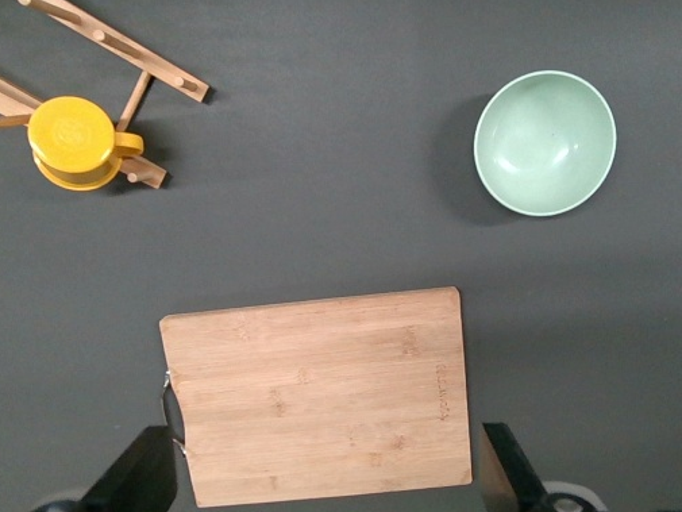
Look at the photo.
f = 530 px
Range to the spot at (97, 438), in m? 0.63m
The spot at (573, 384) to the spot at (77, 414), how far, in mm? 580mm
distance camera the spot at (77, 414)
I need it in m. 0.62m
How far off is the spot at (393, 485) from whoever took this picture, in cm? 61cm
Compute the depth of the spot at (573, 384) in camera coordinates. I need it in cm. 59cm
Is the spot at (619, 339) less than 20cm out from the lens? no
